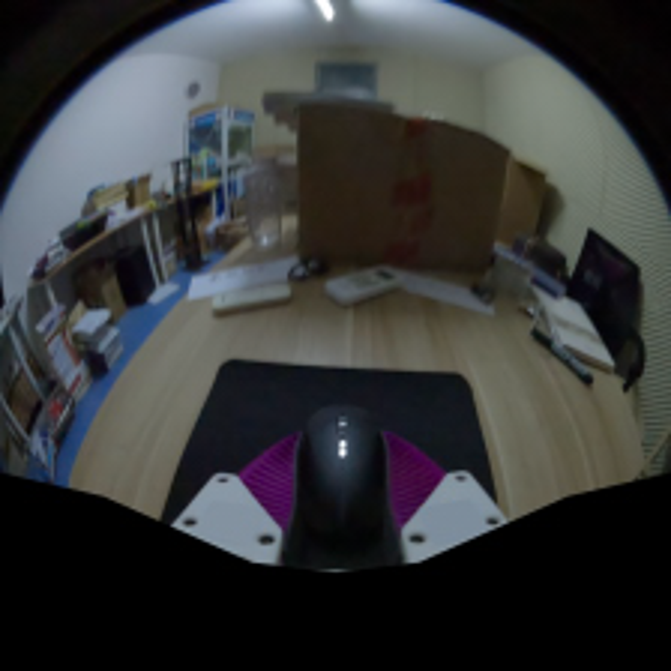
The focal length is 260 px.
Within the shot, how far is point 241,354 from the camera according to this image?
0.28 meters

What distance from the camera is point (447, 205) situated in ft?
1.35

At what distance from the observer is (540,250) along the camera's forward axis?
1298 mm

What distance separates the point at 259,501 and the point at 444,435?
173mm

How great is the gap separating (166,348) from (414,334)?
32.0 centimetres

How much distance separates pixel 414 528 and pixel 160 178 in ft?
11.05

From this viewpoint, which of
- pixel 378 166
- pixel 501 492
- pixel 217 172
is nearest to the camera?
pixel 501 492

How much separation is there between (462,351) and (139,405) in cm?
38.1

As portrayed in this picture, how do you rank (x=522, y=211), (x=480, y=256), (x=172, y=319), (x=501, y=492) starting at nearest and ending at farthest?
(x=501, y=492) → (x=172, y=319) → (x=480, y=256) → (x=522, y=211)

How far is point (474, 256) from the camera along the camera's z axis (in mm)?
483

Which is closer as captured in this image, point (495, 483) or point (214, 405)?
point (495, 483)

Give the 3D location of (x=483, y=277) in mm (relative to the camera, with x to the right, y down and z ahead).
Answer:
(324, -127, 501)

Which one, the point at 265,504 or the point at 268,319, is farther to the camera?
the point at 268,319

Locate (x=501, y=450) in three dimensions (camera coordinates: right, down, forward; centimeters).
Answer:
(15.3, 10.8, 18.8)

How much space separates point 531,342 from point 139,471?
51.5 cm

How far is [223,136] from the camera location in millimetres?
2320

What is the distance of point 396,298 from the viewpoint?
398 millimetres

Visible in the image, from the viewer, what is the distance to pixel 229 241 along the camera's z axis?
250.6 centimetres

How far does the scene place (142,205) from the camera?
66.54 inches

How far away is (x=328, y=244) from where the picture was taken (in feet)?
1.51

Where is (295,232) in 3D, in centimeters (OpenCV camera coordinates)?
(-11.2, -28.1, 67.5)

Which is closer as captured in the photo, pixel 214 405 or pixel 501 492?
pixel 501 492

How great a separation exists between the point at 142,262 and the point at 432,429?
2276 mm
